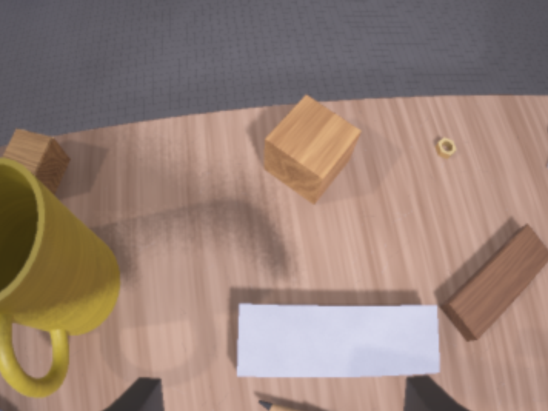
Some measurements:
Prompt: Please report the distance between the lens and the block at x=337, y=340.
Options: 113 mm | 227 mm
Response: 227 mm

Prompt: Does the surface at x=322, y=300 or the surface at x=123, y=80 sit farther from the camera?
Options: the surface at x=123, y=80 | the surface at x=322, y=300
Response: the surface at x=123, y=80

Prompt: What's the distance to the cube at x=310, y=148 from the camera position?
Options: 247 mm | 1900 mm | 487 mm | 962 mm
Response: 247 mm

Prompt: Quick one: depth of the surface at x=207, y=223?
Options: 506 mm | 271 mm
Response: 271 mm

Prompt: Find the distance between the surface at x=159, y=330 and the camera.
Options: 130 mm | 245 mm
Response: 245 mm

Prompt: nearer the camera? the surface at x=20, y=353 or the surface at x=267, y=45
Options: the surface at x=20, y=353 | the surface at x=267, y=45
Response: the surface at x=20, y=353

